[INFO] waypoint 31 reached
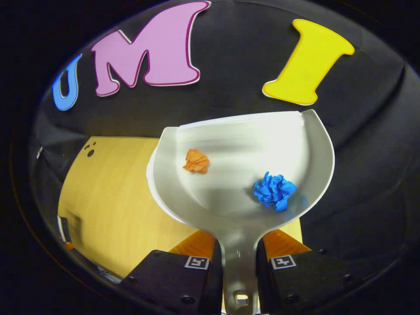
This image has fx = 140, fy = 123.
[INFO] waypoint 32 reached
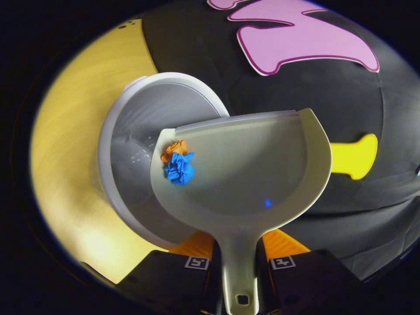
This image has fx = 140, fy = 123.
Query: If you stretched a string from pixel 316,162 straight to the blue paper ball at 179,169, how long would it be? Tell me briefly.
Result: Estimated: 15.5 cm.
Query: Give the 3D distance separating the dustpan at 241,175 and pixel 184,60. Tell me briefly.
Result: Roughly 39.5 cm.
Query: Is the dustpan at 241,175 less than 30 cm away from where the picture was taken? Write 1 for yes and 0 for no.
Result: 1
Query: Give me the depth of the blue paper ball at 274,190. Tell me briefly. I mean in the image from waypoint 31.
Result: Somewhere near 12.8 cm.
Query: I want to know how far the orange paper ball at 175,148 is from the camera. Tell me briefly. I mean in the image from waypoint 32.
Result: Approximately 17.5 cm.
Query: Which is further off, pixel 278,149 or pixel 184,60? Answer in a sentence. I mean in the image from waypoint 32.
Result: Pixel 184,60 is more distant.
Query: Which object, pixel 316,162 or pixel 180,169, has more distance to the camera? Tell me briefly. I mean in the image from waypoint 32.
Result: Pixel 180,169, by depth.
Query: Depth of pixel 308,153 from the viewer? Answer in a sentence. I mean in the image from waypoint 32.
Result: The depth is 13.1 cm.
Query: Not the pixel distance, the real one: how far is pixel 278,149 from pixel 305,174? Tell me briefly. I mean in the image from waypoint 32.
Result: Estimated: 4.5 cm.
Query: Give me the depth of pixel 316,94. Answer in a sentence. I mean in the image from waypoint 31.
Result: The depth is 24.7 cm.
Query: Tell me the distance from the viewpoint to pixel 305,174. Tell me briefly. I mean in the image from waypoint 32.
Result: 12.7 cm from the camera.
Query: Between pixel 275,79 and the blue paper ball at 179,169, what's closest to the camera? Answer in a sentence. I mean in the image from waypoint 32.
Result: The nearer one is the blue paper ball at 179,169.
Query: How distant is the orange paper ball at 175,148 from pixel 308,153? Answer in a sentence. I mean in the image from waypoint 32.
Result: It's about 16.2 cm.
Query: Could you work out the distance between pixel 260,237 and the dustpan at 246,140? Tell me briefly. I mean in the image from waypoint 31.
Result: Looks like 12.0 cm.
